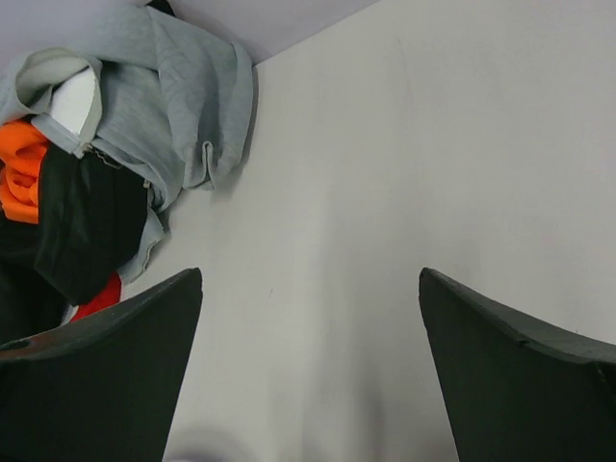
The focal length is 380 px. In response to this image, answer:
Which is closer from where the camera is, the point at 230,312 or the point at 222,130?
the point at 230,312

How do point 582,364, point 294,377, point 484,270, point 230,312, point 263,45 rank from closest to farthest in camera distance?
point 582,364 → point 484,270 → point 294,377 → point 230,312 → point 263,45

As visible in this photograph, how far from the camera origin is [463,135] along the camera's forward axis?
0.386 meters

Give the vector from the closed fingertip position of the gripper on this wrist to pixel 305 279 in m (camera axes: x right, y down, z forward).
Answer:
(-0.007, 0.041, 0.255)

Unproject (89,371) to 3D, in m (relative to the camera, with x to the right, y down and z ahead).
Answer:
(-0.045, 0.029, 0.074)

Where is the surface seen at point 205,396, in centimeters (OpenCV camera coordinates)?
(-11.9, 18.8, 41.0)

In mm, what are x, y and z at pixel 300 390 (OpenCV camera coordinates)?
(-12, 158, 359)

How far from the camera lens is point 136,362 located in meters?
0.094

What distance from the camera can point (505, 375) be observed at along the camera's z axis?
82 millimetres

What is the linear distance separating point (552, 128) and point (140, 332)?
38.1 centimetres

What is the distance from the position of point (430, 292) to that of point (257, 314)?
0.310 meters

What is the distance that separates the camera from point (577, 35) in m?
0.372

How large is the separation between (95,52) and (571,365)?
0.579 meters

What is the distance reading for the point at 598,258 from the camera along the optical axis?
11.28 inches

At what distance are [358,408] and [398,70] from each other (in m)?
0.383

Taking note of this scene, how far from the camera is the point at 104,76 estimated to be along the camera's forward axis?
478 millimetres

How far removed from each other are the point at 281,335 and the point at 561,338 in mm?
338

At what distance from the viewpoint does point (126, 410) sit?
0.293ft

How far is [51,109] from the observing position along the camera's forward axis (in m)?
0.466

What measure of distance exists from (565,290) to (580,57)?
23.2cm

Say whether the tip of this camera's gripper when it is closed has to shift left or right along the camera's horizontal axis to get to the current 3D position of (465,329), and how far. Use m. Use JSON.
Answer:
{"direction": "right", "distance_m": 0.043}

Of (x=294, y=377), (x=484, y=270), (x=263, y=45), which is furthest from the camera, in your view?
(x=263, y=45)

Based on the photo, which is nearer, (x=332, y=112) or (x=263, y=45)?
(x=332, y=112)

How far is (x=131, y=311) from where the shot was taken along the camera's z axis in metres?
0.097

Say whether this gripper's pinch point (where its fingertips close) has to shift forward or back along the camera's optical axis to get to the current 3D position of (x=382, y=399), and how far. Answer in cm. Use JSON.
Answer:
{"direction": "forward", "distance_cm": 17.0}

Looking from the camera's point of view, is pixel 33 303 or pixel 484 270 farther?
pixel 33 303

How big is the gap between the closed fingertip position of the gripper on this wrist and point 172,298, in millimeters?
54
